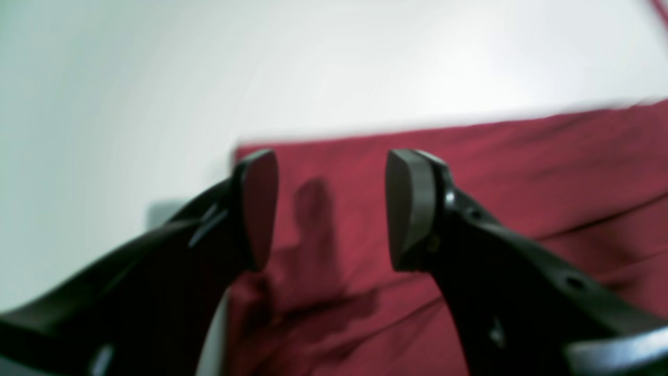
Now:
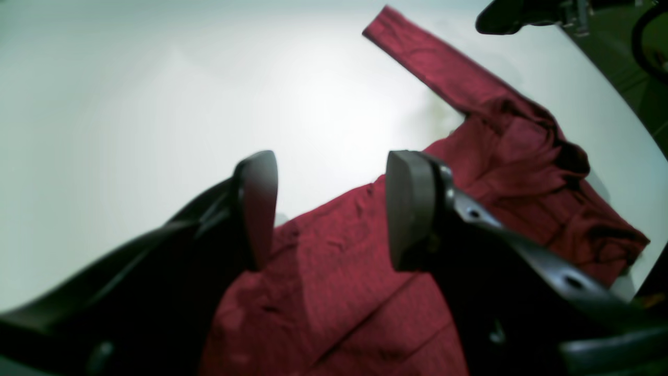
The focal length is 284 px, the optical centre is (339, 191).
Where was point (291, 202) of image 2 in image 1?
[558, 102]
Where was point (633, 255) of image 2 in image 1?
out of view
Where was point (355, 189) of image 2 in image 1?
[614, 109]
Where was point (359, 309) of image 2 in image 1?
[608, 205]
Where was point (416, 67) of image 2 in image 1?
out of view
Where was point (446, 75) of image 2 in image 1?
out of view
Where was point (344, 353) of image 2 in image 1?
[590, 233]
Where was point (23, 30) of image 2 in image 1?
out of view
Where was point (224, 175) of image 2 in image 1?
[507, 64]
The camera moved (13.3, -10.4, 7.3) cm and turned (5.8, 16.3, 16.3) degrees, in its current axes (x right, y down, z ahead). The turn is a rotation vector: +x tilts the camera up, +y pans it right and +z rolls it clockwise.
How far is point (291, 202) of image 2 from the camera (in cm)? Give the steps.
Same point in image 1: (558, 102)
Lens distortion: small
Without the rotation = (558, 102) rotated by (-5.8, -16.3, -16.3) degrees = (424, 105)
Parallax in x = 424 - 291 = 133 px
Pixels from centre = 424 - 339 = 85 px
Depth = (focal length · move right - pixels from centre · move ahead) / parallax = (284 · 13.3 - 85 · 7.3) / 133 = (3777.2 - 620.5) / 133 = 3156.7 / 133 = 23.7 cm
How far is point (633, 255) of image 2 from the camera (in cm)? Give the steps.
Same point in image 1: out of view, so can't triangulate
Depth by eye ≈ 33.3 cm
